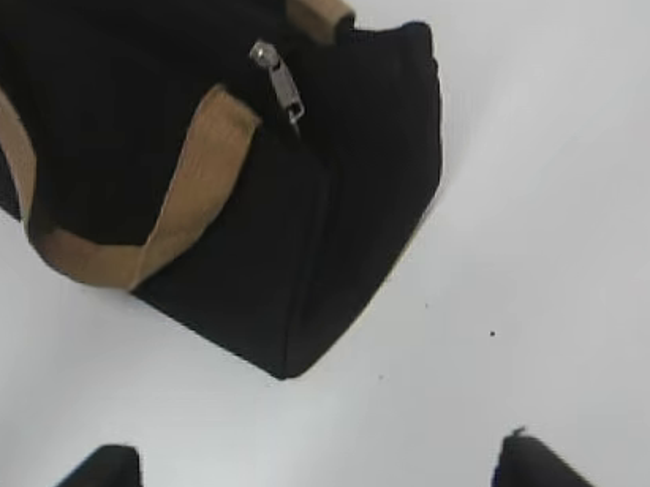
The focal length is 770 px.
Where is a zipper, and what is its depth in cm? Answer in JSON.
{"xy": [266, 56], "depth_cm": 29.6}
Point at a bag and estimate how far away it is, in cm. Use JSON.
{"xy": [220, 157], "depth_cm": 31.0}
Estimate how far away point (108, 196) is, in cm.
38.5
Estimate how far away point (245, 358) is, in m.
0.444
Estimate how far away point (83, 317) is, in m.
0.461
